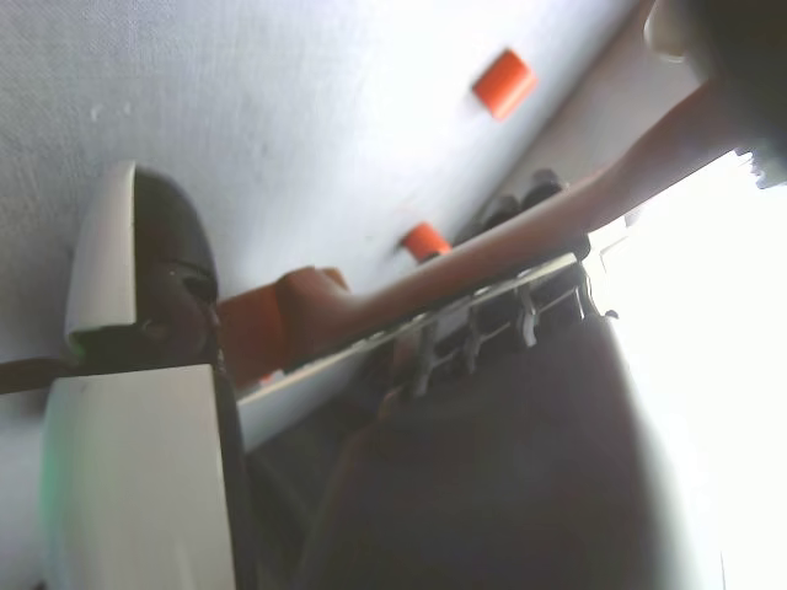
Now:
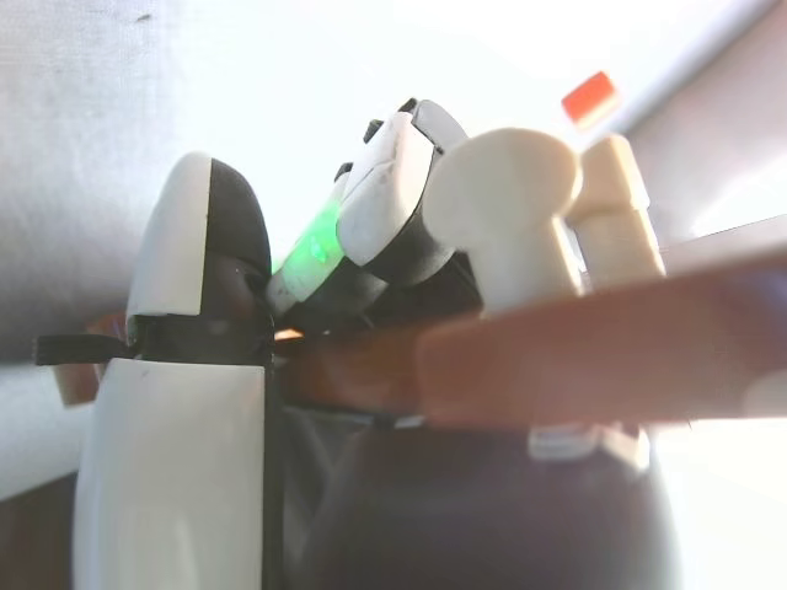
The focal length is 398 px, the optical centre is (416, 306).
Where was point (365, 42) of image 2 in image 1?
[210, 27]
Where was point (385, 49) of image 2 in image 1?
[243, 36]
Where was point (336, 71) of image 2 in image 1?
[182, 71]
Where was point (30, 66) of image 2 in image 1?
out of view
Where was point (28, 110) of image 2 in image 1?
out of view
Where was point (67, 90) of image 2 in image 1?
out of view
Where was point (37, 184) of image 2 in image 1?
out of view
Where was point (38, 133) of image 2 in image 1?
out of view
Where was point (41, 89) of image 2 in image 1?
out of view
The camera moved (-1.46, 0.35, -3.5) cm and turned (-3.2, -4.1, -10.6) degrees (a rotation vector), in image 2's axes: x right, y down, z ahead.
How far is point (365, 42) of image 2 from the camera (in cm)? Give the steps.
Match in image 1: (210, 27)
Lens distortion: small
Corrected for the turn = (210, 27) rotated by (3.2, 4.1, 10.6) degrees = (293, -30)
Shift in x = 293 − 365 = -72 px
Pixels from centre = 293 − 416 = -123 px
Depth = (focal length × move right − pixels from centre × move ahead) / shift = (398 × (-1.46) − (-123) × (-3.5)) / (-72) = (-581.08 − 430.5) / (-72) = -1011.58 / (-72) = 14.0 cm
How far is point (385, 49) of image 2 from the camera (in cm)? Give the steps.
Match in image 1: (243, 36)
Lens distortion: small
Corrected for the turn = (243, 36) rotated by (3.2, 4.1, 10.6) degrees = (324, -16)
Shift in y = -16 − 49 = -65 px
Pixels from centre = -16 − 306 = -322 px
Depth = (focal length × move down − pixels from centre × move ahead) / shift = (398 × 0.35 − (-322) × (-3.5)) / (-65) = (139.3 − 1127) / (-65) = -987.7 / (-65) = 15.2 cm
